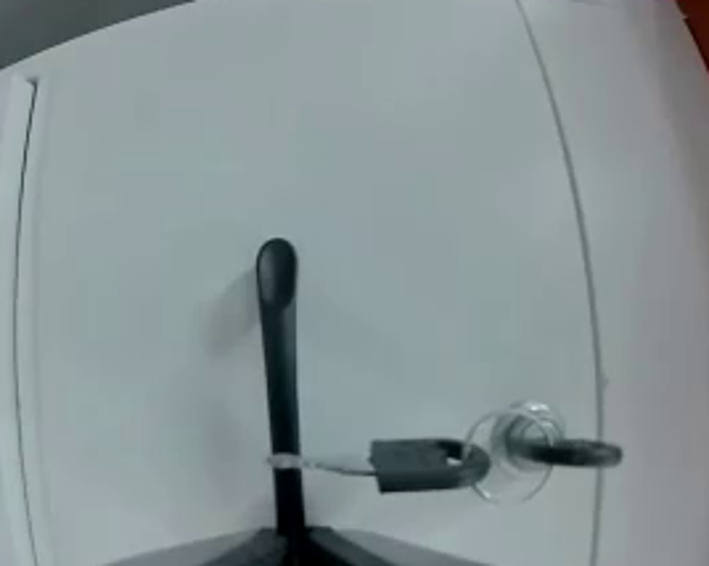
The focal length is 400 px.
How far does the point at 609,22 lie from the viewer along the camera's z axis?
12.9cm

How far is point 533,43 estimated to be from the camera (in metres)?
0.13

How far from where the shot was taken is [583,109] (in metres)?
0.12

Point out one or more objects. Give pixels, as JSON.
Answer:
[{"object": "lock", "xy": [525, 448]}, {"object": "black-headed key", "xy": [429, 458]}]

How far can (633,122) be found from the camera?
122 millimetres

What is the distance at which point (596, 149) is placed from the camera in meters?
0.12

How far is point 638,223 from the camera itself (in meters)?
0.12

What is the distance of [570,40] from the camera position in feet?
0.42
